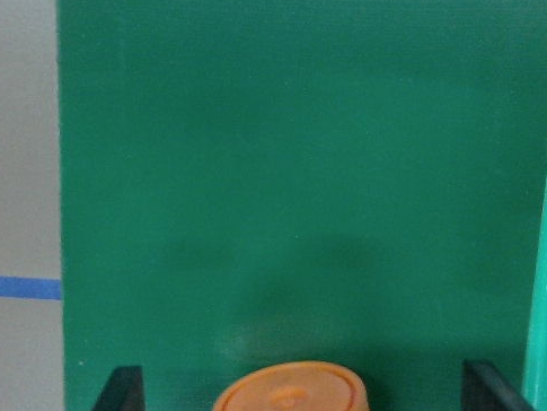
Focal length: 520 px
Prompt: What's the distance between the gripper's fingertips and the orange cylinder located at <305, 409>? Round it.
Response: 1 centimetre

